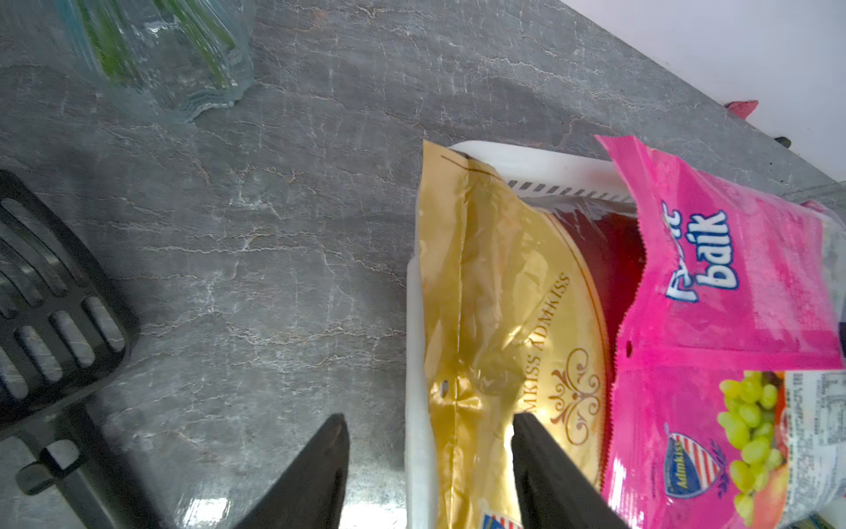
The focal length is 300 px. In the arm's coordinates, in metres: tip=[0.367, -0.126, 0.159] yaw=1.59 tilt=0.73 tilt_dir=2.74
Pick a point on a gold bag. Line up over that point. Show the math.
Gold bag: pixel (512, 309)
Going straight down, the gripper lands at: (362, 364)
Error right in the picture ≈ 0.051 m
Error up in the picture ≈ 0.036 m
Picture right, in the arm's axes = (cos(yaw), sin(yaw)) = (cos(1.59), sin(1.59)) = (-0.019, 1.000)
Picture up, in the arm's axes = (-sin(yaw), cos(yaw)) = (-1.000, -0.019)
Move = error right × picture right + error up × picture up = 0.051 × (-0.019, 1.000) + 0.036 × (-1.000, -0.019) = (-0.037, 0.050) m
Target = tip + move = (0.367, -0.126) + (-0.037, 0.050) = (0.330, -0.076) m
Length of the move = √((-0.037)² + 0.050²) = 0.062 m
Lined up before moving (within 0.02 m)? 0.062 ≥ 0.02, so no
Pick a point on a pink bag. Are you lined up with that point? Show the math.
Pink bag: pixel (727, 450)
Going straight down, the gripper lands at: (362, 364)
Error right in the picture ≈ 0.168 m
Error up in the picture ≈ -0.031 m
Picture right, in the arm's axes = (cos(yaw), sin(yaw)) = (cos(1.59), sin(1.59)) = (-0.019, 1.000)
Picture up, in the arm's axes = (-sin(yaw), cos(yaw)) = (-1.000, -0.019)
Move = error right × picture right + error up × picture up = 0.168 × (-0.019, 1.000) + (-0.031) × (-1.000, -0.019) = (0.028, 0.169) m
Target = tip + move = (0.367, -0.126) + (0.028, 0.169) = (0.395, 0.043) m
Length of the move = √(0.028² + 0.169²) = 0.171 m
Lined up (within 0.02 m)? 0.171 ≥ 0.02, so no
